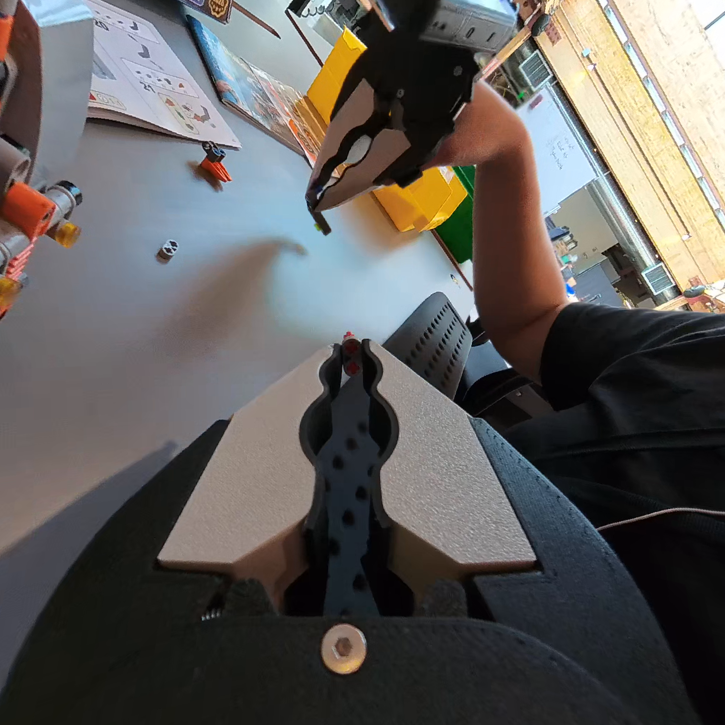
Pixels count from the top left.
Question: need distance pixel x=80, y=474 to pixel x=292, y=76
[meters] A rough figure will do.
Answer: Measured in 3D, the distance from pixel x=80, y=474 to pixel x=292, y=76 is 0.69 m.

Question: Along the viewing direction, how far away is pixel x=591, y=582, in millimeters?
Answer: Pixel x=591, y=582 has a depth from the camera of 60 mm.

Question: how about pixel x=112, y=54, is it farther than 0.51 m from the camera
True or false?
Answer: False.

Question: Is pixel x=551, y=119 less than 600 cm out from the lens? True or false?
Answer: True.

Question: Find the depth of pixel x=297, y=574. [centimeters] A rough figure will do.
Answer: Pixel x=297, y=574 is at a depth of 7 cm.

